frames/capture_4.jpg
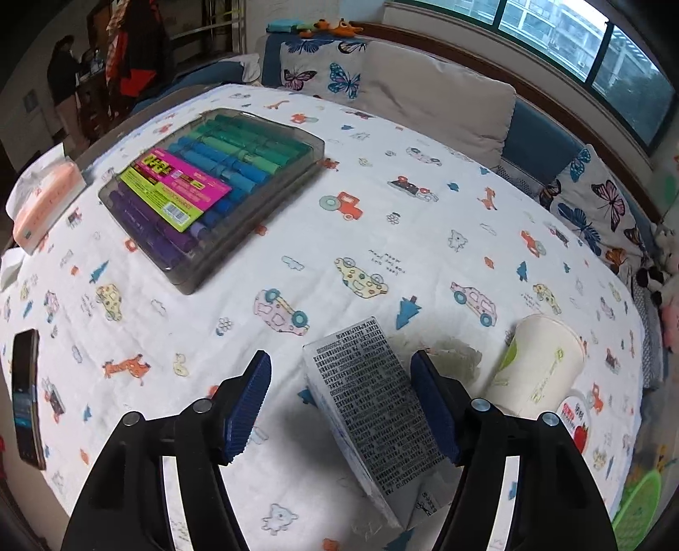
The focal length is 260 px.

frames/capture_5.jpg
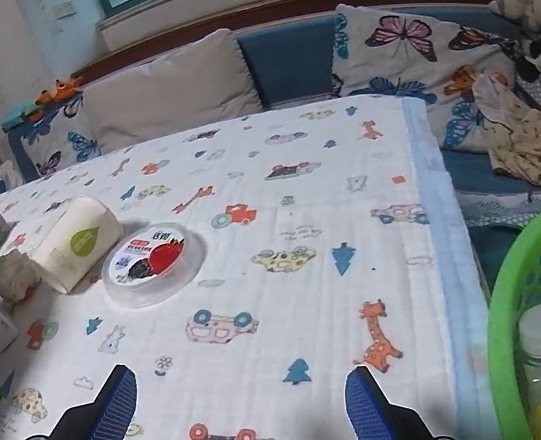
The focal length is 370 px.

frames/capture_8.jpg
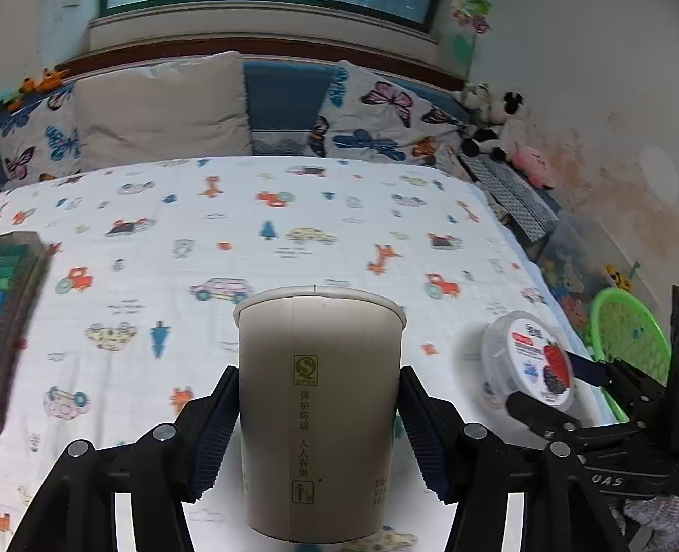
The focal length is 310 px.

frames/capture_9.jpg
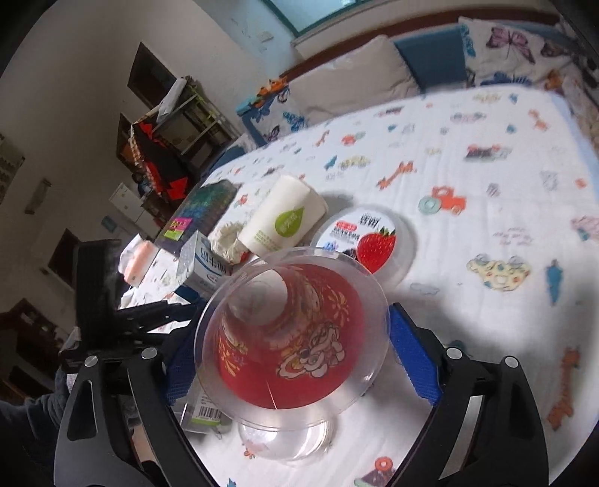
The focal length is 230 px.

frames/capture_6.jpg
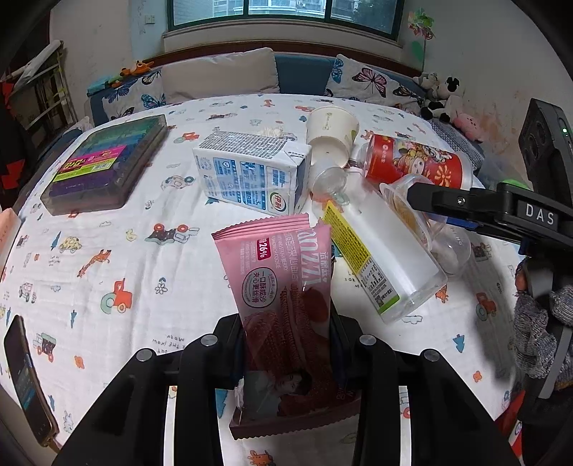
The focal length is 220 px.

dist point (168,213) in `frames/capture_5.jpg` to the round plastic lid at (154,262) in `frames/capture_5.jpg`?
It's about 101 mm.
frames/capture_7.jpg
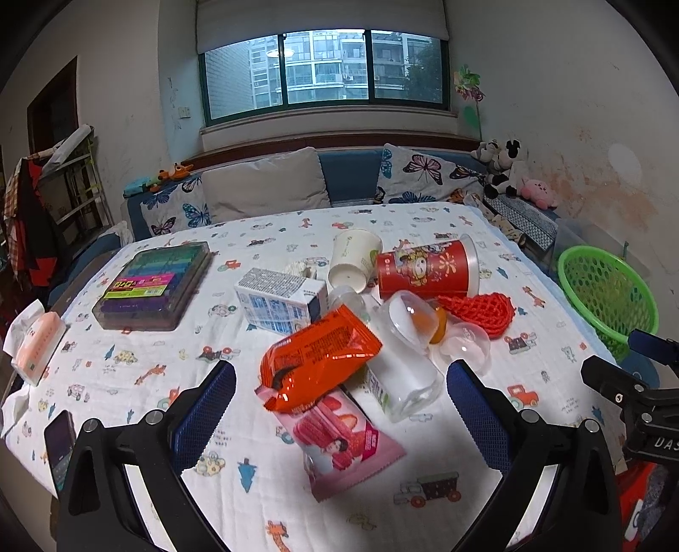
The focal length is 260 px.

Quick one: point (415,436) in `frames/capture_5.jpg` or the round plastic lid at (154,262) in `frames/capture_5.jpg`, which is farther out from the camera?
The farther one is the round plastic lid at (154,262) in `frames/capture_5.jpg`.
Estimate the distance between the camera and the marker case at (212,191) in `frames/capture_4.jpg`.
I'd say 192 mm.
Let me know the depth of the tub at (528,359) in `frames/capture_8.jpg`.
About 181 mm.
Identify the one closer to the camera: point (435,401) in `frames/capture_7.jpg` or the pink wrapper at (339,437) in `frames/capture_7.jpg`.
The pink wrapper at (339,437) in `frames/capture_7.jpg` is the nearer one.
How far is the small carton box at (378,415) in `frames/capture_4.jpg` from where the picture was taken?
I'd estimate 107 mm.
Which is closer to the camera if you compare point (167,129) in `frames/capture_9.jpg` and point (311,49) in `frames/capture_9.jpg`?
Point (311,49) in `frames/capture_9.jpg` sits closer.
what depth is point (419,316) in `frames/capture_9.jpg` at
139 mm from the camera.
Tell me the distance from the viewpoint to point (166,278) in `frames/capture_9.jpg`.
About 475 mm from the camera.
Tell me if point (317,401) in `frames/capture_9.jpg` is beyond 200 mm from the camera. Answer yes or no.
no
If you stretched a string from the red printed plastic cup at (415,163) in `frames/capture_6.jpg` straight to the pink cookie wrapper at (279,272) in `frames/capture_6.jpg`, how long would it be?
Looks like 187 mm.
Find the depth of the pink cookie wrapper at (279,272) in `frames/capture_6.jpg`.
Around 90 mm.
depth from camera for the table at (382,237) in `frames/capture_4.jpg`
Roughly 237 mm.
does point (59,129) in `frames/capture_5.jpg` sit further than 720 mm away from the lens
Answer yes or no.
yes
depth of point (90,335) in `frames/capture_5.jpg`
Its depth is about 268 mm.
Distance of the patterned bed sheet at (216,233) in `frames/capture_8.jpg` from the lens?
Roughly 303 mm from the viewpoint.
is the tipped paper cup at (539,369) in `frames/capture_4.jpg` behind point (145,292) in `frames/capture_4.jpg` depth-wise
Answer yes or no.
no
